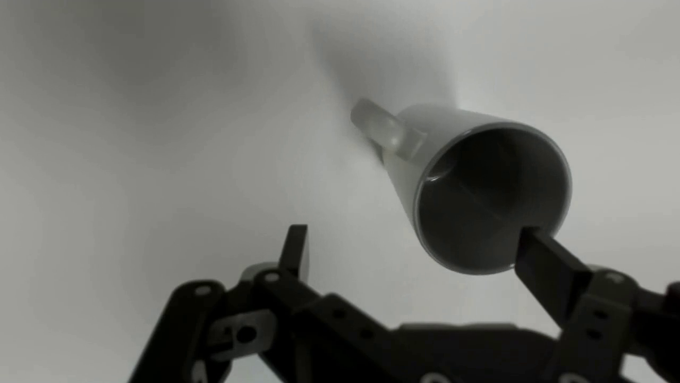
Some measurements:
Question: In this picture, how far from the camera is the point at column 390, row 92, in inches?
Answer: I'd say 12.2 inches.

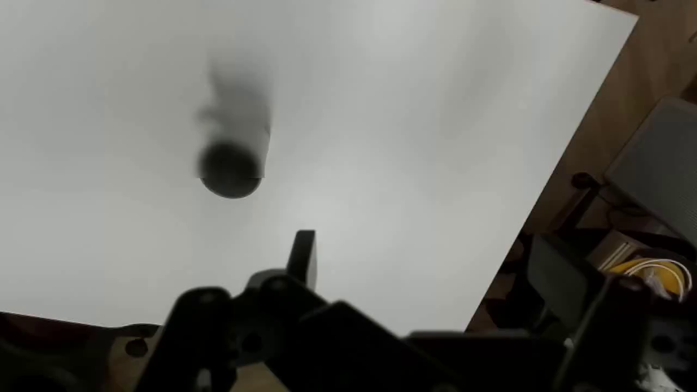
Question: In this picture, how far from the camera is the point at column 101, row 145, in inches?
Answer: I'd say 25.1 inches.

